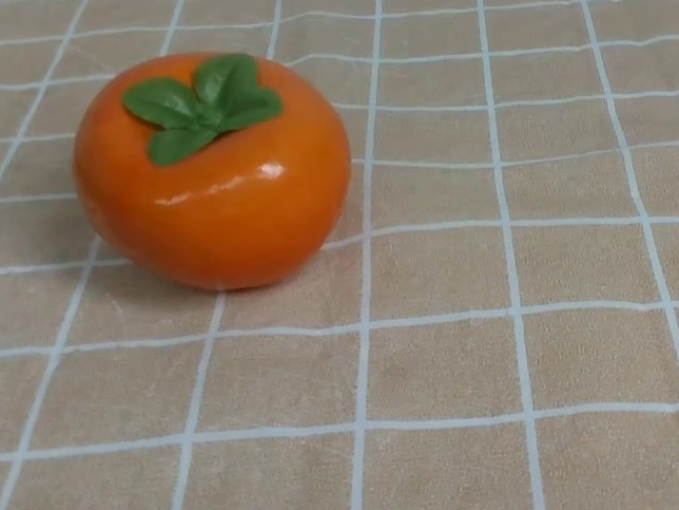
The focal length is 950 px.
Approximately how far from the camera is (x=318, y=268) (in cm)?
32.7

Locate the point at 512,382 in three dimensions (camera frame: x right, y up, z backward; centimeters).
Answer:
(5.1, -3.8, -27.9)

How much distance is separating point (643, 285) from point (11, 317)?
20.8cm

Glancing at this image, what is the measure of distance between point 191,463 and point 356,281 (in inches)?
3.16

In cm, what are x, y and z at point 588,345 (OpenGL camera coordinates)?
(7.6, -2.8, -28.5)

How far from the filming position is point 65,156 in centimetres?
39.9

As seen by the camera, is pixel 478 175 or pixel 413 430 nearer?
pixel 413 430

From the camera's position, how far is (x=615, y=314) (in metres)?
0.293

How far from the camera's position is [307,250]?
12.16 inches

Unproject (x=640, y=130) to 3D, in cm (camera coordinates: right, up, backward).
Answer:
(11.7, 4.9, -36.1)

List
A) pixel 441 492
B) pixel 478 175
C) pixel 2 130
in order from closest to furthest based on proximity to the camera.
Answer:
pixel 441 492 < pixel 478 175 < pixel 2 130

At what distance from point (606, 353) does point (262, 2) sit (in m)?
0.274

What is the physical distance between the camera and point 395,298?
0.311 m

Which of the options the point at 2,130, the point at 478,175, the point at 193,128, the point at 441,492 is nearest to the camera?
the point at 441,492

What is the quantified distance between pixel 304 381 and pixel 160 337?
0.173 feet

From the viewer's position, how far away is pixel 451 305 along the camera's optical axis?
0.305 metres

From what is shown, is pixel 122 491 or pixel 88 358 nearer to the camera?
pixel 122 491

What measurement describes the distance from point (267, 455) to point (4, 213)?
161 mm

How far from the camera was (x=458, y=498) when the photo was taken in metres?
0.254

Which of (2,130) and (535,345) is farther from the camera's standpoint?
(2,130)

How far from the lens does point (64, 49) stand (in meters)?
0.466

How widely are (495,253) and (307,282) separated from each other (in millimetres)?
64

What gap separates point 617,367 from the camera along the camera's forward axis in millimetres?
277
